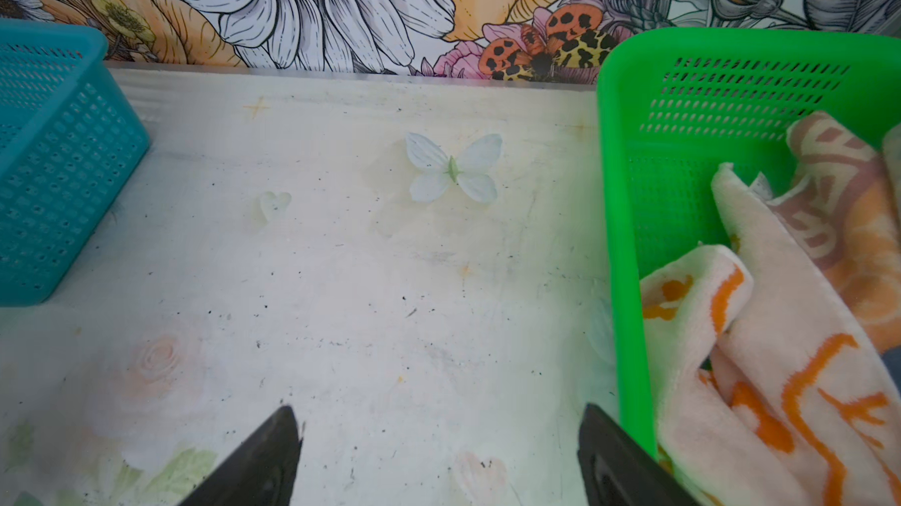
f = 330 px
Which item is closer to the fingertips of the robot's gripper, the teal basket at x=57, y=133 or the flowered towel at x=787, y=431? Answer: The flowered towel.
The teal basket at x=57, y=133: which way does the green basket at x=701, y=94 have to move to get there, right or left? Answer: Left.
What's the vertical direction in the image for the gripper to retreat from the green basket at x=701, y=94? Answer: Down.
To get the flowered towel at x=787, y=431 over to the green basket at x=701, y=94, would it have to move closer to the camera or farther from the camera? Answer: Farther.
